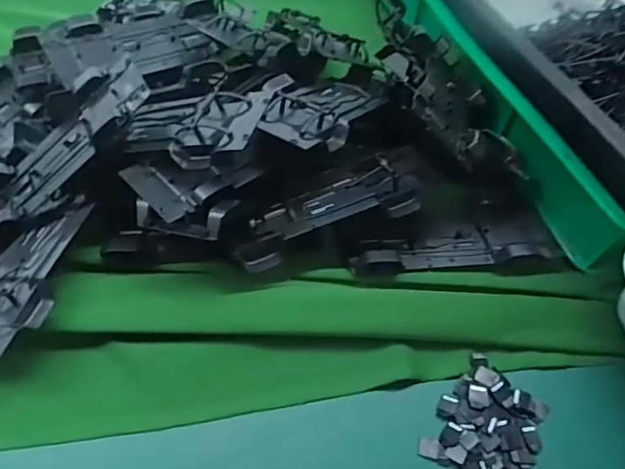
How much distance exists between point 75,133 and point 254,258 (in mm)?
187

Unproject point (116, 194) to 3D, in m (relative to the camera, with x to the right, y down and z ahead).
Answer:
(-0.182, -0.037, 0.468)

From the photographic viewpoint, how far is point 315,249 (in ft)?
1.551

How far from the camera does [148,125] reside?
0.428 m

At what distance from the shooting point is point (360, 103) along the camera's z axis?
0.485 metres

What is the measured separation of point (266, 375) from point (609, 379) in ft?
0.965

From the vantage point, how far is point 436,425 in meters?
0.404

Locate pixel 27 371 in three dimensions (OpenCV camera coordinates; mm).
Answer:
(-226, 109, 394)

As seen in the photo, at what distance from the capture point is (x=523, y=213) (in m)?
0.531

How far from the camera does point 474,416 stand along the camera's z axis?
15.90 inches

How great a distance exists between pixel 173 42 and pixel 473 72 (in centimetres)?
31.9

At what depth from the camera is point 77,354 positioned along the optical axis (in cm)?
40.5

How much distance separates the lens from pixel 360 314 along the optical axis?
1.452 ft

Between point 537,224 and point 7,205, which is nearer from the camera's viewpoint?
point 7,205

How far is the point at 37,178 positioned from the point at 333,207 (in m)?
0.257

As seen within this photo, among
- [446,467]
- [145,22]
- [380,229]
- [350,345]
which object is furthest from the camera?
[145,22]

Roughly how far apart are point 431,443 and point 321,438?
0.082 m

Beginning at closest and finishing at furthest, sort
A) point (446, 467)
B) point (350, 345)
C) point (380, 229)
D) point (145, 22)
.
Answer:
1. point (446, 467)
2. point (350, 345)
3. point (380, 229)
4. point (145, 22)

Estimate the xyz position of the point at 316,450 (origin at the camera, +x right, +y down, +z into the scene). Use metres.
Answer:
(0.003, 0.161, 0.388)

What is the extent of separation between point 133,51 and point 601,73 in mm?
478

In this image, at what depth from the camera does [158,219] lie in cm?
39.2

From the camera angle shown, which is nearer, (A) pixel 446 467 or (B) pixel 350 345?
(A) pixel 446 467

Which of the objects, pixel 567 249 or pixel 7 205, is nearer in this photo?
pixel 7 205
